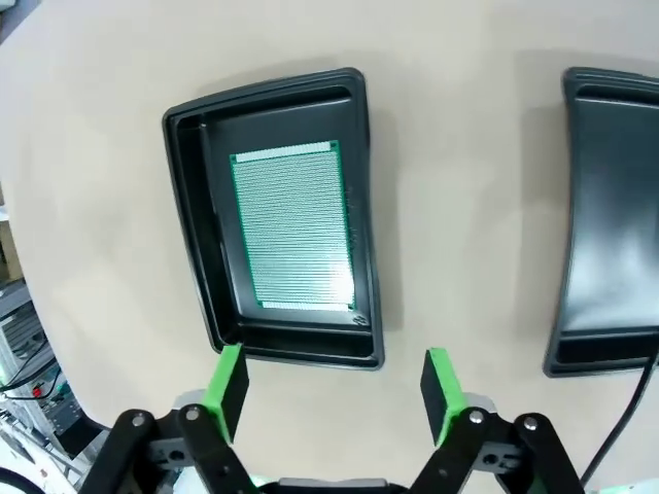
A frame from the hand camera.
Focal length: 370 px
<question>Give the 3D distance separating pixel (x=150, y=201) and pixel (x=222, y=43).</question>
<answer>14.3 cm</answer>
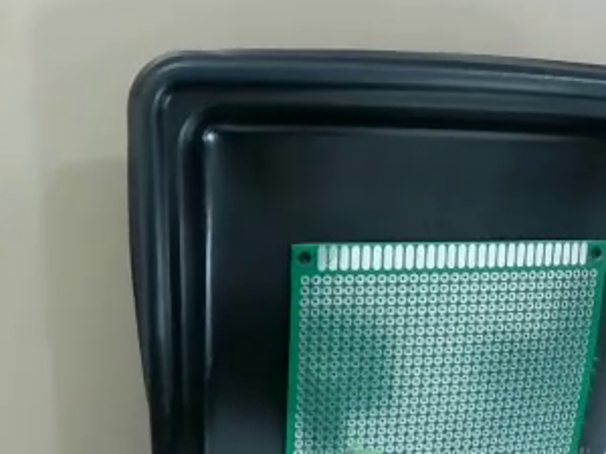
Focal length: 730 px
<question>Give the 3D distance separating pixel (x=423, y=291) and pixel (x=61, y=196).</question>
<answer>8.4 cm</answer>
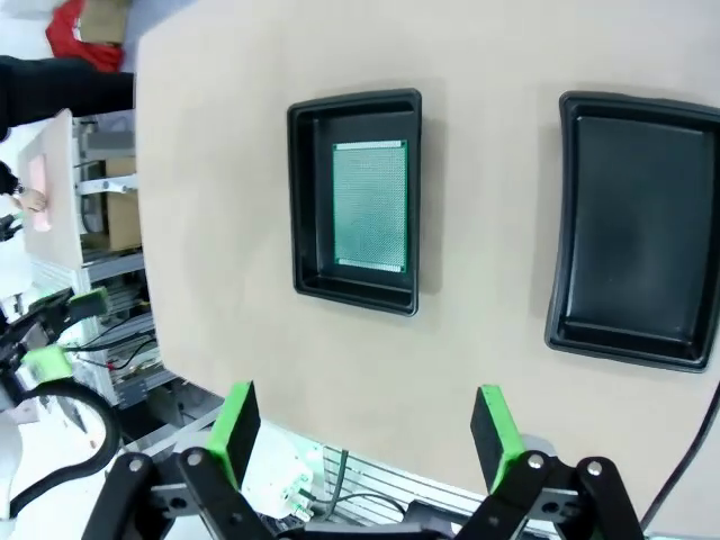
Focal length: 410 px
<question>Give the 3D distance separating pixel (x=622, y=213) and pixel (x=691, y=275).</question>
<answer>7.6 cm</answer>
